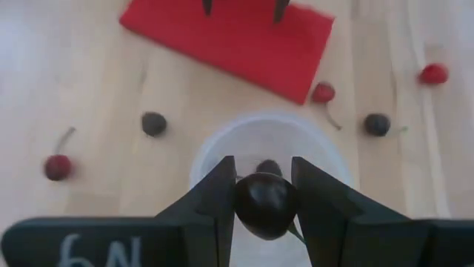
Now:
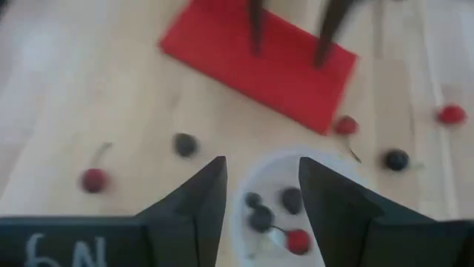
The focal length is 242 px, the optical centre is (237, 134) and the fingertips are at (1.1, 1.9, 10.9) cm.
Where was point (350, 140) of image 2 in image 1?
[329, 107]
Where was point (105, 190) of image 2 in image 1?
[71, 176]
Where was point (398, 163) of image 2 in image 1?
[380, 128]
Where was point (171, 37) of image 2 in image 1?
[132, 11]
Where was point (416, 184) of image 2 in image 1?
[399, 149]
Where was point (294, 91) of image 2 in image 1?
[267, 60]
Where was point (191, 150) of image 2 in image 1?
[161, 129]
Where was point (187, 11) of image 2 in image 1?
out of view
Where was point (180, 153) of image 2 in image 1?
[149, 133]
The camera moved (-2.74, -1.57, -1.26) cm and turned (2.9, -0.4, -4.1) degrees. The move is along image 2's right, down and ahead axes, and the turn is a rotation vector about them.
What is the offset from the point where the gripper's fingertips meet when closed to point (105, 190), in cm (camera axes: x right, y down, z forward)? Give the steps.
Match in image 1: (71, 176)
Lens distortion: small
With the camera's turn undone = (71, 176) rotated by (-2.9, 0.4, 4.1) degrees = (69, 176)
Parallax in x = 69 − 105 = -36 px
Pixels from centre = 69 − 237 = -168 px
Depth = (focal length × move right − pixels from centre × move ahead) / parallax = (242 × (-2.74) − (-168) × (-1.26)) / (-36) = (-663.08 − 211.68) / (-36) = -874.76 / (-36) = 24.3 cm
Right of the camera ≈ -13.4 cm
Down from the camera ≈ 5.7 cm
From the fingertips = (right, down, depth) − fingertips = (-13.4, 5.7, 24.3) − (1.1, 1.9, 10.9) = (-14.5, 3.8, 13.4) cm
If I closed now, would that point be between the fingertips? no
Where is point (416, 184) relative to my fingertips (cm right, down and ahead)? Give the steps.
Match in image 1: (399, 149)
Lens distortion: small
With the camera's turn undone = (399, 149) rotated by (-2.9, 0.4, 4.1) degrees = (400, 173)
Parallax in x = 400 − 416 = -16 px
Pixels from centre = 400 − 237 = 163 px
Depth = (focal length × move right − pixels from centre × move ahead) / parallax = (242 × (-2.74) − 163 × (-1.26)) / (-16) = (-663.08 − (-205.38)) / (-16) = -457.7 / (-16) = 28.6 cm
Right of the camera ≈ 21.5 cm
Down from the camera ≈ 5.9 cm
From the fingertips = (right, down, depth) − fingertips = (21.5, 5.9, 28.6) − (1.1, 1.9, 10.9) = (20.4, 4.0, 17.7) cm
If I closed now, would that point be between the fingertips? no
